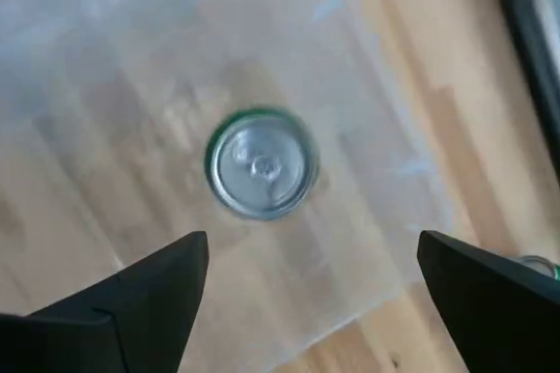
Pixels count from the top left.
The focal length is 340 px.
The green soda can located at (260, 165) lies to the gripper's left.
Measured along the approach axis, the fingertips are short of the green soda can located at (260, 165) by 7.1 cm.
